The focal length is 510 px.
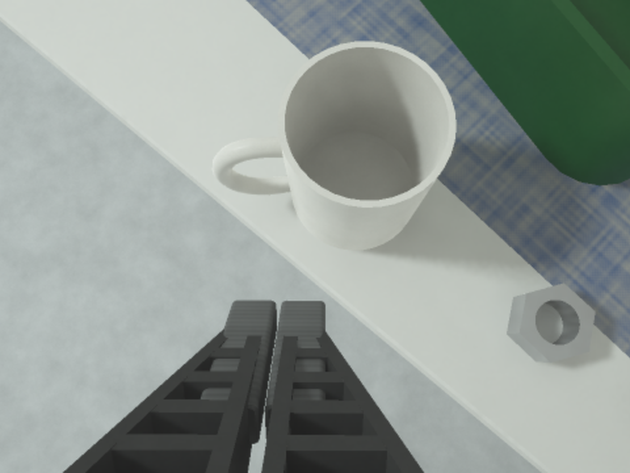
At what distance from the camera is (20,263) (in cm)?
98.3

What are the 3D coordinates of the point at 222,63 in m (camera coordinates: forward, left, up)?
(0.335, 0.060, 0.112)

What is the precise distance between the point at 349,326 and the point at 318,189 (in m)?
0.76

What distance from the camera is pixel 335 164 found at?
0.32m

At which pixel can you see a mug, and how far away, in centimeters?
(353, 143), 31.8 centimeters

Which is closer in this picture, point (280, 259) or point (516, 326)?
point (516, 326)

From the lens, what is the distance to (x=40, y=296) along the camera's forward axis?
3.179 ft

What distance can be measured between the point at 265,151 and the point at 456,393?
0.17 meters

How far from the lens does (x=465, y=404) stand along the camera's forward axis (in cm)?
29.0

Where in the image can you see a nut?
(568, 314)

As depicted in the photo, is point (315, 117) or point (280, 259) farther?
point (280, 259)

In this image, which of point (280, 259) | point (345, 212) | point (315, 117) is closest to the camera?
point (345, 212)

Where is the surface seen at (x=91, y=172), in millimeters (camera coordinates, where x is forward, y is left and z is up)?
(1019, 440, 125)

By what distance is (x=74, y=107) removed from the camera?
3.444 feet

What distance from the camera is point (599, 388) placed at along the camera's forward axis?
28.8 cm

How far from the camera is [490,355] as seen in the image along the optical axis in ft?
0.96

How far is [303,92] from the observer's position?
9.54 inches

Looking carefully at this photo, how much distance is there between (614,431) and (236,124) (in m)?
0.29

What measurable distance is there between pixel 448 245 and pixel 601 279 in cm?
9.3
